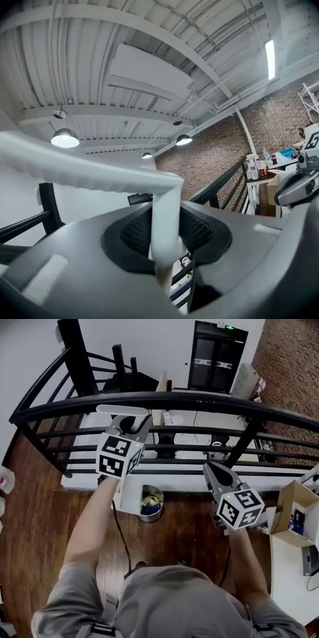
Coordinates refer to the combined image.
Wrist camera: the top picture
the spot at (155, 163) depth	7.03m.
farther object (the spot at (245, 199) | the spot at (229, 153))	The spot at (229, 153).
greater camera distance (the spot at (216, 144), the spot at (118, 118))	The spot at (216, 144).
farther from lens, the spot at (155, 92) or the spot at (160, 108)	The spot at (160, 108).
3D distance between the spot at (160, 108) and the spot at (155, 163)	4.76m.
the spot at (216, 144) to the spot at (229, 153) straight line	0.59m.
